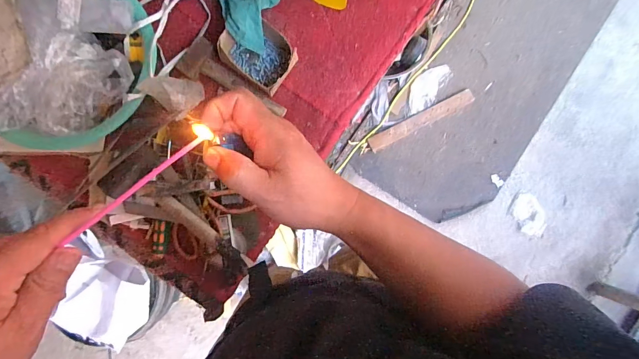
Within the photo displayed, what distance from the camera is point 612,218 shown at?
165.9 centimetres

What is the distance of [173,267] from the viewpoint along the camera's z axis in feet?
2.195

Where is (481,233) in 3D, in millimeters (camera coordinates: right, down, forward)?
(719, 240, 1556)

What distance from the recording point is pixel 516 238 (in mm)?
1538

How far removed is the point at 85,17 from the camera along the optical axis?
0.579 m

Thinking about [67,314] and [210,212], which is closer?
[210,212]

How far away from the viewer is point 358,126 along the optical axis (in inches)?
60.44

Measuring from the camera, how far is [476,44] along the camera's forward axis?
1612 mm

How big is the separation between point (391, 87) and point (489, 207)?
687 millimetres

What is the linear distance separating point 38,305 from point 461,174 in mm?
1541

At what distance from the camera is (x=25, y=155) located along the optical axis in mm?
673

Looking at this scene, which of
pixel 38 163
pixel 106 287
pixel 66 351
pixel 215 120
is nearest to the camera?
pixel 215 120

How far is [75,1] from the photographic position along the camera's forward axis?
0.576m

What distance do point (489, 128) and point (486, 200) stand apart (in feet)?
1.064

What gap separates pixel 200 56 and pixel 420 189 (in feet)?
3.654

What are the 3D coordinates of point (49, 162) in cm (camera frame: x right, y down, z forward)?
(-52.1, -3.2, 67.5)

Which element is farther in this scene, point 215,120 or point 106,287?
point 106,287

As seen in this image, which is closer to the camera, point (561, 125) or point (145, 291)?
point (145, 291)

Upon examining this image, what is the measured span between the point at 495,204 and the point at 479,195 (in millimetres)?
84

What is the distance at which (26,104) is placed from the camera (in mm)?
565

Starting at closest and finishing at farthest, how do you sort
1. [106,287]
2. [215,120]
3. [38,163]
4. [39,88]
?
[215,120] → [39,88] → [38,163] → [106,287]

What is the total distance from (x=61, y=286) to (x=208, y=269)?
407 millimetres

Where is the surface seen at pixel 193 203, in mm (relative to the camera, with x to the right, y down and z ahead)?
(-233, 44, 646)
